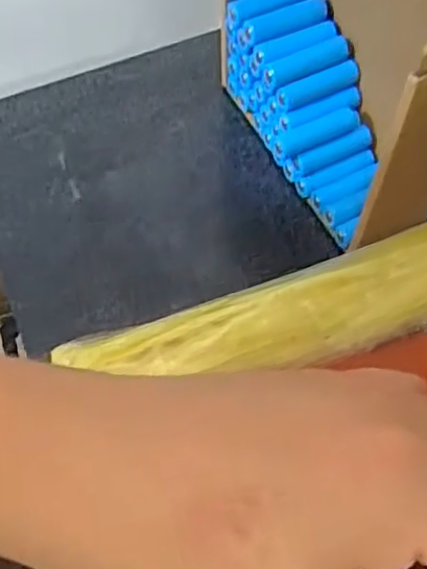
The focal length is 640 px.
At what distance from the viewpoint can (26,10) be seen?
0.680m

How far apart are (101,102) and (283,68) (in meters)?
0.133

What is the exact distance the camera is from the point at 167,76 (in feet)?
1.475

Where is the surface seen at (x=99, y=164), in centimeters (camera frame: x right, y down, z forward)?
(-7.2, -7.5, 41.3)

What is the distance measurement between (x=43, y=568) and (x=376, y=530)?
85 millimetres

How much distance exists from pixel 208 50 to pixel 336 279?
0.915ft

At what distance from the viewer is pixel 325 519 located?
12.7 centimetres

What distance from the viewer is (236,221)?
1.295 ft

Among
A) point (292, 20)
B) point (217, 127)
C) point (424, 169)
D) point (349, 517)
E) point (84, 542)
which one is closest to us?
point (349, 517)

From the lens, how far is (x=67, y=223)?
0.389 meters

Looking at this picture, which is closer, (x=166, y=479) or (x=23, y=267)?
(x=166, y=479)

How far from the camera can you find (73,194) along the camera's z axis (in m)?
0.393

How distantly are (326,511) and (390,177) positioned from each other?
0.715 feet

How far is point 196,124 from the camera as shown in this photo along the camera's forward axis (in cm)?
42.7

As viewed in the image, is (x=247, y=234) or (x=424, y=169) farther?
(x=247, y=234)

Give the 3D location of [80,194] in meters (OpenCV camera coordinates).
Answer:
(-0.082, -0.055, 0.399)

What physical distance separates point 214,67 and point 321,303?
26.9cm

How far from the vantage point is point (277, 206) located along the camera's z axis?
1.311 feet

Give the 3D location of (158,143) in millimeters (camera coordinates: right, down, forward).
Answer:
(-36, -90, 422)

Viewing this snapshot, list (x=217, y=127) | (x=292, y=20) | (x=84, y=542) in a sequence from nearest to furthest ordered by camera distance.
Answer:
(x=84, y=542) < (x=292, y=20) < (x=217, y=127)

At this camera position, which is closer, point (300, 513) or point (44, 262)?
point (300, 513)

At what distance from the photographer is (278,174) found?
410 millimetres
